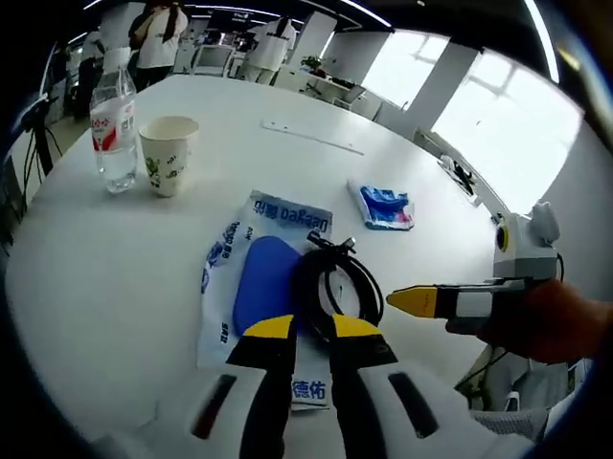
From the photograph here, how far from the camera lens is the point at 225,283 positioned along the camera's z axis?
16.0cm

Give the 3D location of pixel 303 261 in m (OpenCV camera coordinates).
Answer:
(-0.009, 0.033, 0.194)

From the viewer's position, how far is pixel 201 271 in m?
0.164

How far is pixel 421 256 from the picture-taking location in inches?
12.56

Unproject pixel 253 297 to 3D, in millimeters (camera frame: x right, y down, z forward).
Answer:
(-50, 60, 159)

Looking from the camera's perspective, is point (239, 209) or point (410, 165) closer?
point (239, 209)

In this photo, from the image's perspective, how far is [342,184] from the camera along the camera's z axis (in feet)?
1.201

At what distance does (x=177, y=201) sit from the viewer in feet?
0.649

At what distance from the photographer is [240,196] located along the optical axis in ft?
0.801

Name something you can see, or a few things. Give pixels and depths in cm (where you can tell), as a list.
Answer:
- paper cup [168,153]: 15.2 cm
- water bottle [113,129]
- thin white strip [311,137]: 46.8 cm
- coiled black cable [335,282]
- blue tissue packet [386,206]: 34.6 cm
- white table [86,268]

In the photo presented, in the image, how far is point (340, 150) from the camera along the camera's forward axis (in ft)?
1.577

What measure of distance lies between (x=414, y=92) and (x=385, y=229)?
3.487 m

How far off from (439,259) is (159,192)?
467 millimetres

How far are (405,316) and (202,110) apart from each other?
0.573 metres

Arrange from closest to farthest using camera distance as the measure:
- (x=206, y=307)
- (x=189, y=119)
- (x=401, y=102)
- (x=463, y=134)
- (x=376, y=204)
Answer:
(x=206, y=307), (x=189, y=119), (x=376, y=204), (x=463, y=134), (x=401, y=102)

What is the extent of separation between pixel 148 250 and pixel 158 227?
0.097 feet

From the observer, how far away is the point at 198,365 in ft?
0.324

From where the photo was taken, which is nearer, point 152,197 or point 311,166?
point 152,197
